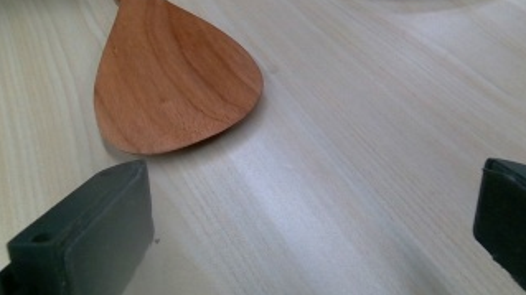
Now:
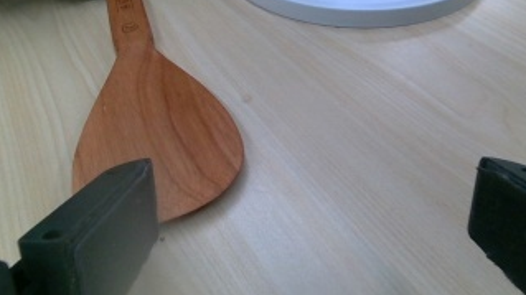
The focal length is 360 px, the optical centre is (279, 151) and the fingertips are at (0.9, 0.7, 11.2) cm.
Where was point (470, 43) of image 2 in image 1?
[520, 16]
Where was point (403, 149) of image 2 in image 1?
[444, 128]
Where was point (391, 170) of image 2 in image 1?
[431, 151]
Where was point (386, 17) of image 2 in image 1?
out of view
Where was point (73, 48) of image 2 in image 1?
[89, 11]
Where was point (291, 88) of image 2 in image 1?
[321, 59]
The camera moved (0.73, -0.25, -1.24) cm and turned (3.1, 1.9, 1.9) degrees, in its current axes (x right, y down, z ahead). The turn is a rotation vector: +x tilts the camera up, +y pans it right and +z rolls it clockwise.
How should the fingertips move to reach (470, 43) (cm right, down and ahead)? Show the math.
Match in image 1: (520, 16)
Lens distortion: small
With the camera's turn undone = (520, 16) rotated by (-3.1, -1.9, -1.9) degrees = (495, 33)
Disparity in x = 495 - 470 = 25 px
Pixels from centre = 495 - 279 = 216 px
Depth = (focal length * move right - pixels from centre * move ahead) / disparity = (360 * 0.73 - 216 * (-1.24)) / 25 = (262.8 - (-267.84)) / 25 = 530.64 / 25 = 21.2 cm
Right of the camera: about 11.4 cm
Down from the camera: about -6.4 cm
From the fingertips = (right, down, depth) - fingertips = (11.4, -6.4, 21.2) - (0.9, 0.7, 11.2) = (10.5, -7.1, 10.0) cm
Between the fingers? no
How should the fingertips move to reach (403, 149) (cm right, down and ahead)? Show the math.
Match in image 1: (444, 128)
Lens distortion: small
With the camera's turn undone = (444, 128) rotated by (-3.1, -1.9, -1.9) degrees = (429, 143)
Disparity in x = 429 - 403 = 26 px
Pixels from centre = 429 - 279 = 150 px
Depth = (focal length * move right - pixels from centre * move ahead) / disparity = (360 * 0.73 - 150 * (-1.24)) / 26 = (262.8 - (-186)) / 26 = 448.8 / 26 = 17.3 cm
Right of the camera = (x - centre x) * depth / focal length = (403 - 279) * 17.3 / 360 = 6.0 cm
Down from the camera = (y - centre y) * depth / focal length = (149 - 151) * 17.3 / 360 = -0.1 cm
From the fingertips = (right, down, depth) - fingertips = (6.0, -0.1, 17.3) - (0.9, 0.7, 11.2) = (5.1, -0.8, 6.1) cm
Between the fingers? no
